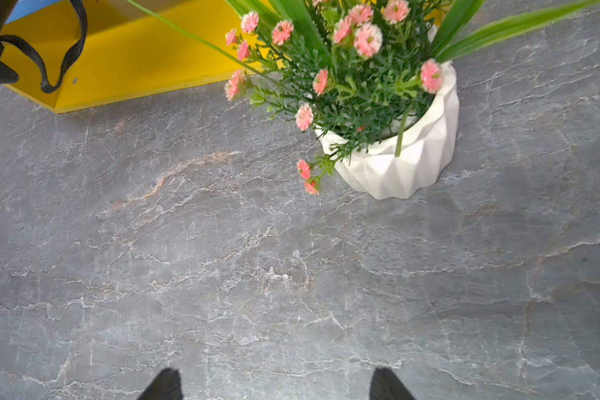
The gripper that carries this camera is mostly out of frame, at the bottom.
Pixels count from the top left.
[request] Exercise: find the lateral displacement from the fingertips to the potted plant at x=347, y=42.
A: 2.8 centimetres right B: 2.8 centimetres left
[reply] A
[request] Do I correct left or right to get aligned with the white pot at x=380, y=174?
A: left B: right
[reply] B
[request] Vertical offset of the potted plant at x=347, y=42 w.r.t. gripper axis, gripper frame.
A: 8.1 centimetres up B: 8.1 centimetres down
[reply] A
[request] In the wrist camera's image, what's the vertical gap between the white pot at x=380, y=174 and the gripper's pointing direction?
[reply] 1.0 centimetres up
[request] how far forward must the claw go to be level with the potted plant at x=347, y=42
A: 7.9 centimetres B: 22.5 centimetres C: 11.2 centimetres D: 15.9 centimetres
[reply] A
